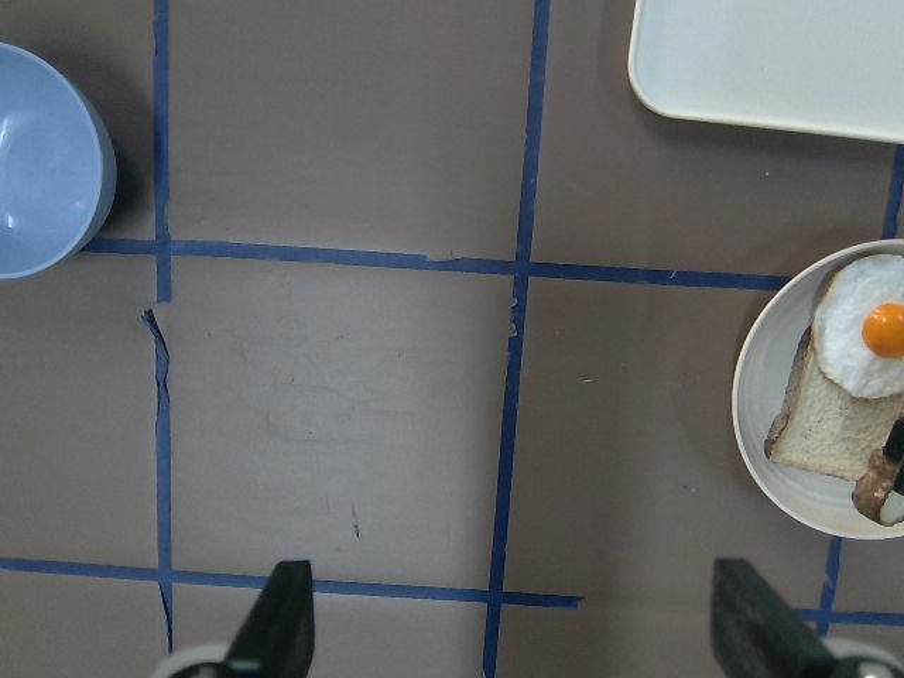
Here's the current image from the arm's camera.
How far is the fingertip position from the blue bowl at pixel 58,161? [cm] Just the number.
41.2
How far is the fingertip position from the plate at pixel 811,497? [cm] Just the number.
36.7
How far is the fingertip position from the fried egg? [cm] Just the number.
35.3
